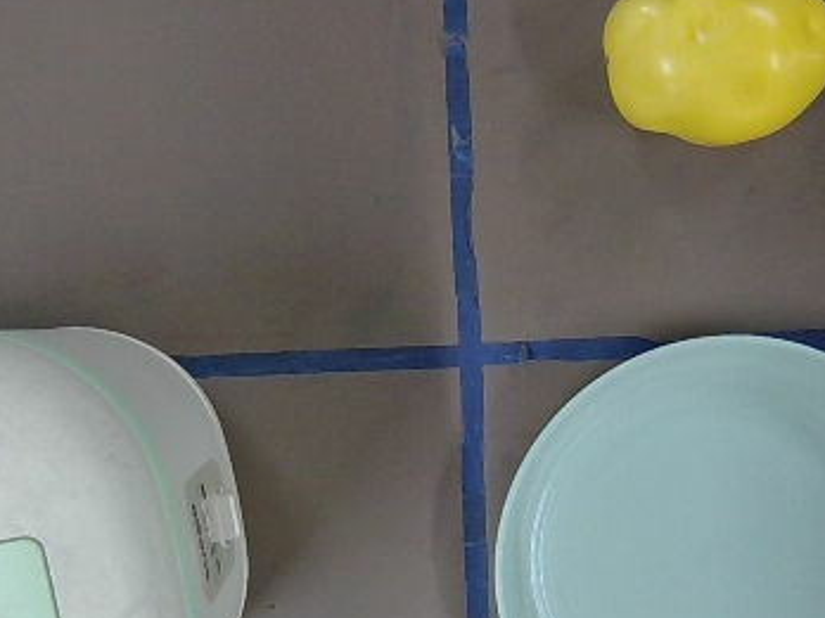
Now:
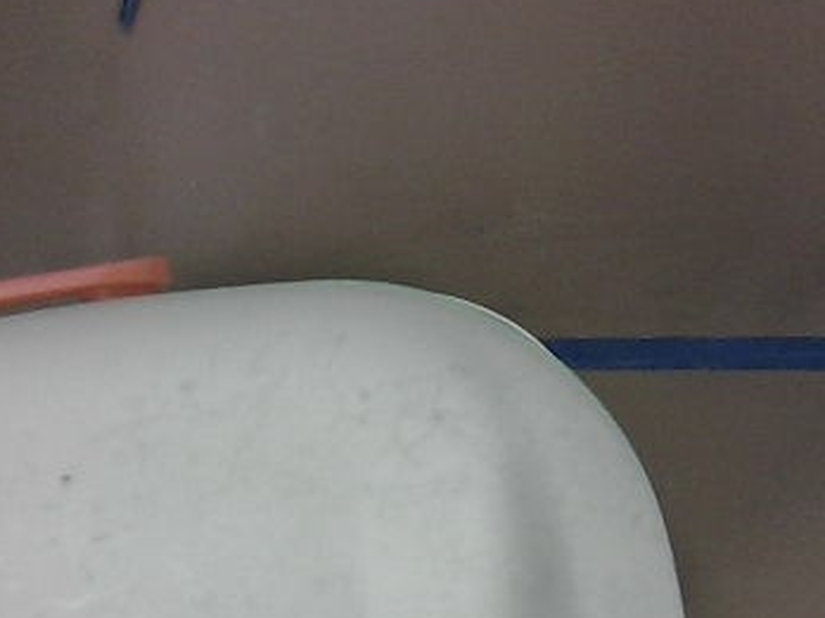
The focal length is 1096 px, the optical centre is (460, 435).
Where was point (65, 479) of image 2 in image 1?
out of view
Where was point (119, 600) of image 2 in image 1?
out of view
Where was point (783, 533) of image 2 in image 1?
[372, 485]
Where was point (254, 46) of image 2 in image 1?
out of view
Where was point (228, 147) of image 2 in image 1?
out of view
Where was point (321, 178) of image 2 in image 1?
[26, 248]
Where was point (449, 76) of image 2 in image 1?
[113, 174]
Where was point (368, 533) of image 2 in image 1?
out of view
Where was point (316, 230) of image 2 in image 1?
[25, 285]
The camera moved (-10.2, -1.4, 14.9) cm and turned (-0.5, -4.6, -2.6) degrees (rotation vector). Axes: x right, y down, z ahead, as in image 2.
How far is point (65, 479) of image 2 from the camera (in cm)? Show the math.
Match in image 1: out of view, so can't triangulate
Depth by eye ≈ 16.3 cm
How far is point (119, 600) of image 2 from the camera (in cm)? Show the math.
Match in image 1: out of view, so can't triangulate
Depth by eye ≈ 16.3 cm
